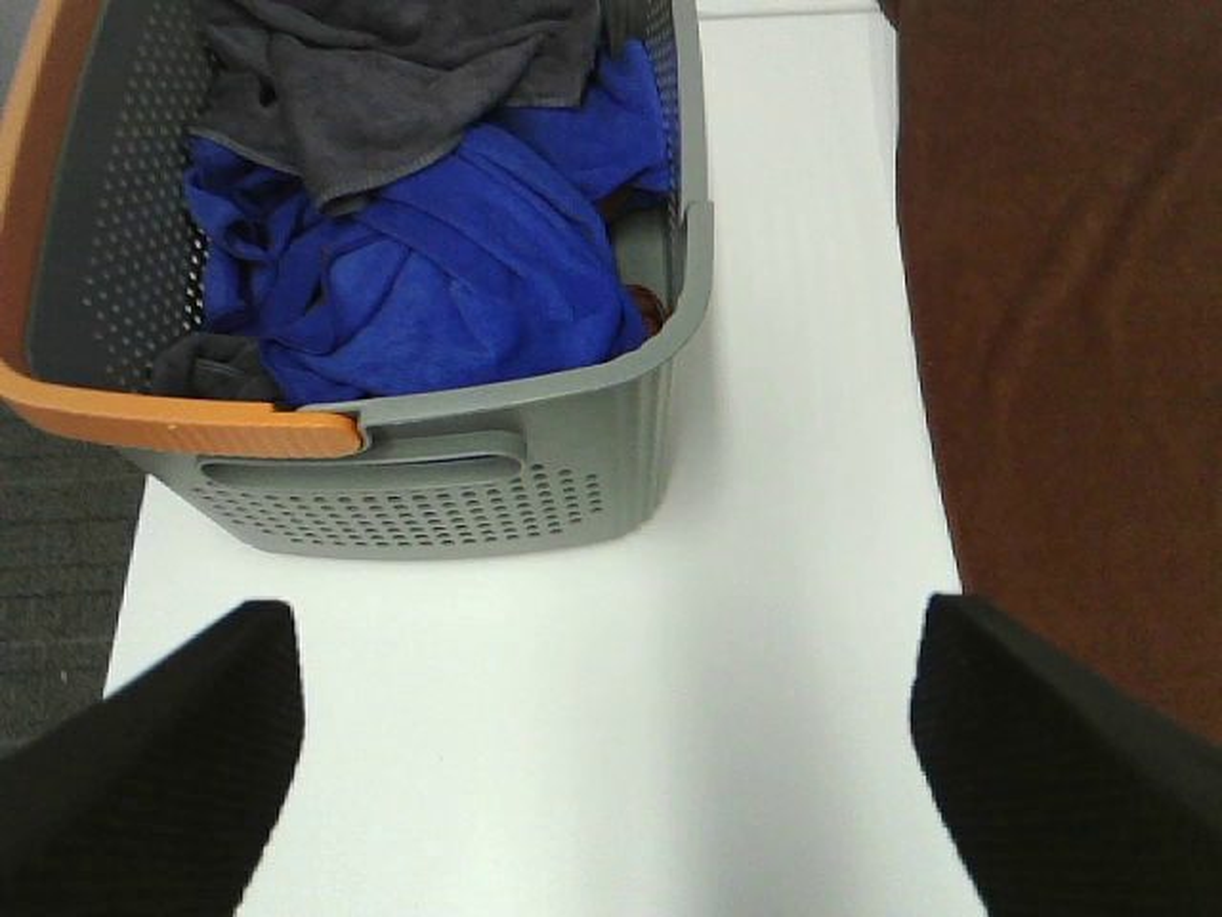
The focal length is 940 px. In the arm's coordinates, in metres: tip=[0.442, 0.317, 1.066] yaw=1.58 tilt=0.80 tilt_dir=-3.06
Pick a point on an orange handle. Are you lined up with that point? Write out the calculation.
Orange handle: at (115, 411)
Where the gripper would land if it went straight down: (642, 802)
Offset right in the picture ≈ -0.164 m
Offset up in the picture ≈ 0.106 m
Picture right, in the arm's axes = (cos(yaw), sin(yaw)) = (cos(1.58), sin(1.58)) = (-0.009, 1.000)
Picture up, in the arm's axes = (-sin(yaw), cos(yaw)) = (-1.000, -0.009)
Move = offset right × picture right + offset up × picture up = -0.164 × (-0.009, 1.000) + 0.106 × (-1.000, -0.009) = (-0.105, -0.165) m
Goal = tip + move = (0.442, 0.317) + (-0.105, -0.165) = (0.337, 0.152) m
Length of the move = √((-0.105)² + (-0.165)²) = 0.196 m
Lined up (within 0.02 m)? 0.196 ≥ 0.02, so no
